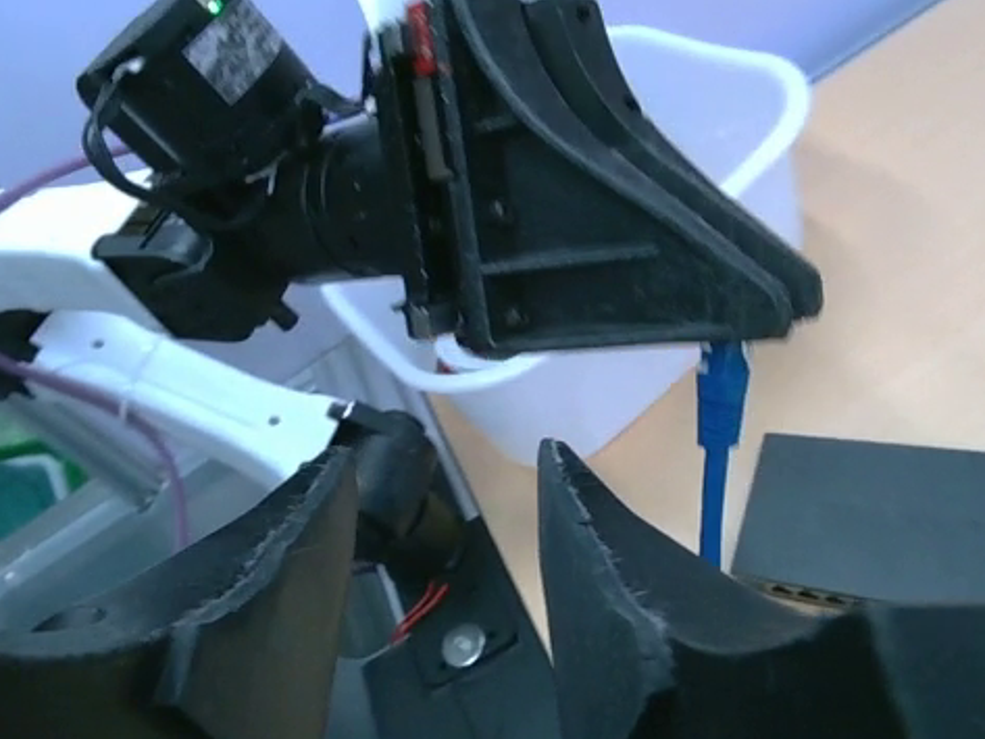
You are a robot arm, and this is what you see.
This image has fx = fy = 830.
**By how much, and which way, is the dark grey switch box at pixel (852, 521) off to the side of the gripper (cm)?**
Probably 22.0 cm to the right.

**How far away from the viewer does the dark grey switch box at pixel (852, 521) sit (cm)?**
The depth is 46.3 cm.

